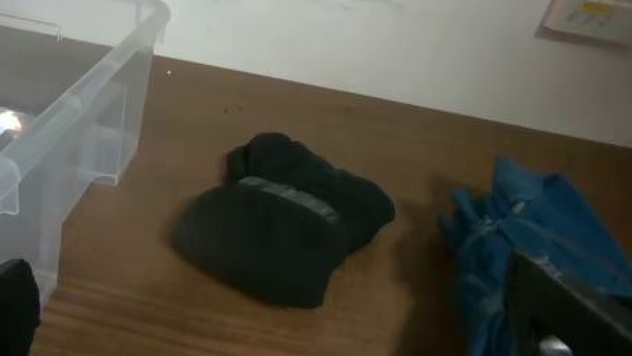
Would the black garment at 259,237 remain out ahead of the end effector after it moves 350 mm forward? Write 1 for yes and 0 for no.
0

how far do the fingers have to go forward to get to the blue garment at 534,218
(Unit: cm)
21 cm

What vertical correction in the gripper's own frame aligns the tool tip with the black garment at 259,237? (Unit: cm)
12 cm down

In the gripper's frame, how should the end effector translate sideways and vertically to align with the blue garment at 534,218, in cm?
22 cm right and 14 cm down

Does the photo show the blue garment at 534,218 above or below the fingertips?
above

